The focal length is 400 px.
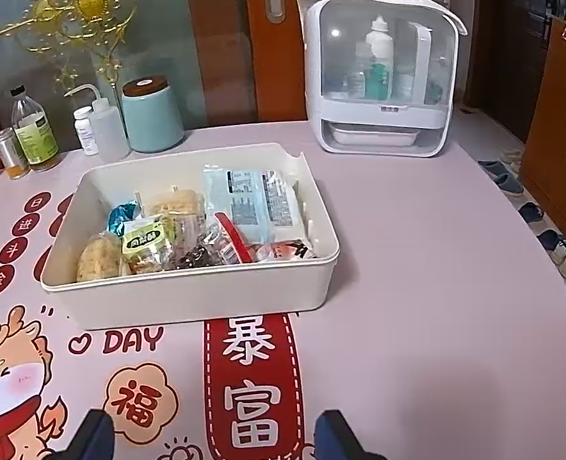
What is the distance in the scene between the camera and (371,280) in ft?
1.549

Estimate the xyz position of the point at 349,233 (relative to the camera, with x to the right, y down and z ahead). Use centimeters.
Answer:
(9.2, 0.3, 53.8)

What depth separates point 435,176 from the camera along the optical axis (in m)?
0.667

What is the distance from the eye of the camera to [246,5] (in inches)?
27.15

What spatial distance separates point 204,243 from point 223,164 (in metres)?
0.167

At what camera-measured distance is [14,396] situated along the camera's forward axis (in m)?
0.330

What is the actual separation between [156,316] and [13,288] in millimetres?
253

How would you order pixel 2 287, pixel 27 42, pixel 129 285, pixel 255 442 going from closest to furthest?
1. pixel 255 442
2. pixel 129 285
3. pixel 2 287
4. pixel 27 42

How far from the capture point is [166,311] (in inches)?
15.58

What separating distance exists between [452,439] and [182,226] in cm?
39.2

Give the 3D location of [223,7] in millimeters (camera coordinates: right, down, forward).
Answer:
(-94, -455, 694)

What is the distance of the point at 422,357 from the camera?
0.389 m

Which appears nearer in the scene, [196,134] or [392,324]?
[392,324]

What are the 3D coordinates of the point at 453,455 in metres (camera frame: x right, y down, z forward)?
(0.173, 0.199, 0.303)

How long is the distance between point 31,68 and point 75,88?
0.118 meters

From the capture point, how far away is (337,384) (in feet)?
1.190

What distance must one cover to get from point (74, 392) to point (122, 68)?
658 mm

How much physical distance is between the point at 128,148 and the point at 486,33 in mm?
3096

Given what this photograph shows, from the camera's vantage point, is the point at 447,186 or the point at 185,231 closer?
the point at 185,231

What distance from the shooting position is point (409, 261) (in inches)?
19.66

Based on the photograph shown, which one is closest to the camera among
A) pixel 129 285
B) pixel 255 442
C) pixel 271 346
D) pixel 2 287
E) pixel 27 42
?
pixel 255 442

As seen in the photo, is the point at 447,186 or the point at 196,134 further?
the point at 196,134

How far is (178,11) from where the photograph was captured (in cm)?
68.4
